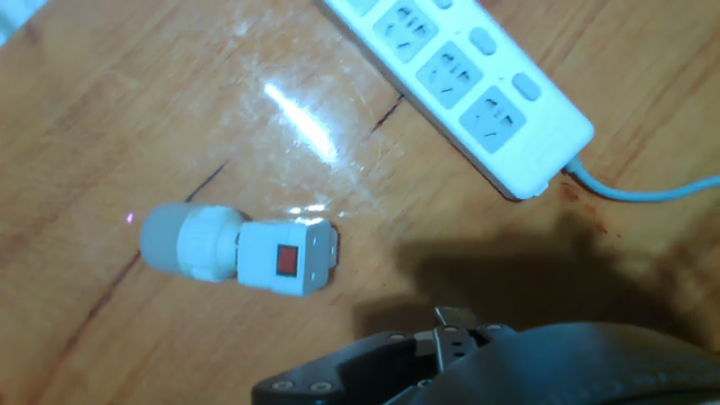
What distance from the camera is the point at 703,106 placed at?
1.241ft

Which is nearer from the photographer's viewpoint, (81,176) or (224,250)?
(224,250)

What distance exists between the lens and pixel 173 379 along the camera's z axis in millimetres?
374

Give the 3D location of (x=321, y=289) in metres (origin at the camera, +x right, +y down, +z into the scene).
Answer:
(-0.034, 0.063, 0.376)

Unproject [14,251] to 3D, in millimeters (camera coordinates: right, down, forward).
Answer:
(-254, 34, 367)

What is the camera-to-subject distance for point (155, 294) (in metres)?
0.37

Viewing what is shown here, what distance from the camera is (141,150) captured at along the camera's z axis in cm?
36.7

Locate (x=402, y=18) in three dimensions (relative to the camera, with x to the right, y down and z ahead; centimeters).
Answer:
(2.3, -12.3, 33.8)

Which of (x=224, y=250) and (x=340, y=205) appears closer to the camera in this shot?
(x=224, y=250)

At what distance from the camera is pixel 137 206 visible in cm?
36.9

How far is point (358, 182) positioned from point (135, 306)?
0.18 metres

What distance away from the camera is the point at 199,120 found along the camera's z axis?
368mm

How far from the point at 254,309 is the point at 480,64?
23.5 centimetres

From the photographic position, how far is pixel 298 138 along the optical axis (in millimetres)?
370

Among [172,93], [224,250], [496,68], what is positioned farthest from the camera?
[172,93]

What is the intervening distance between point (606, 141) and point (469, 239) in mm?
124

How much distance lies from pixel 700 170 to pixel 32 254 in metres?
0.49

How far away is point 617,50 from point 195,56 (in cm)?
30.6

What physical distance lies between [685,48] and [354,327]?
31.9 centimetres

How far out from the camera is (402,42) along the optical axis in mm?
338

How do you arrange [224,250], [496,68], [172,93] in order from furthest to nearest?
1. [172,93]
2. [496,68]
3. [224,250]

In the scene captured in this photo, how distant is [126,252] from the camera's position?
37.0 centimetres
